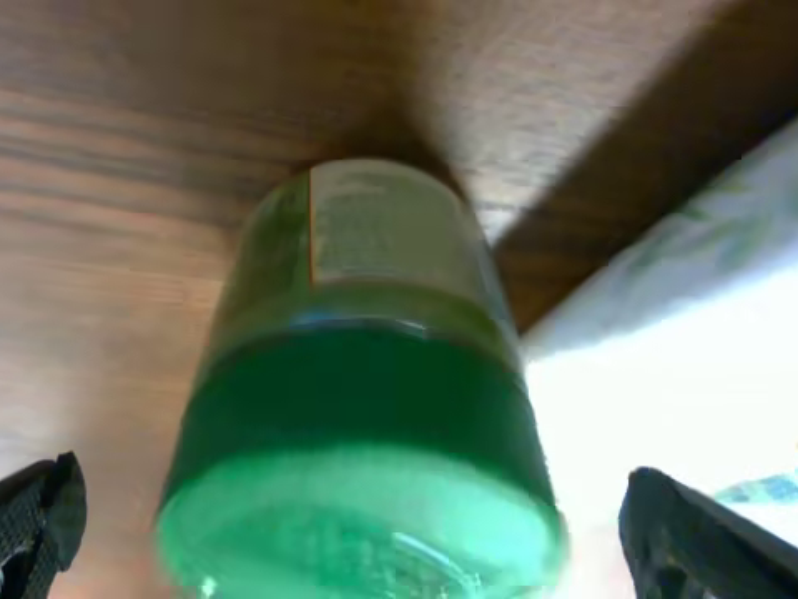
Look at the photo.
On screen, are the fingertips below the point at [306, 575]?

no

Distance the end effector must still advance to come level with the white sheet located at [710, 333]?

approximately 2.8 cm

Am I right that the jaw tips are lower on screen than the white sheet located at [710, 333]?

yes

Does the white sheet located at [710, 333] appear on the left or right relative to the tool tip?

right

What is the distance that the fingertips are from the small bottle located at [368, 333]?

approximately 3.3 cm

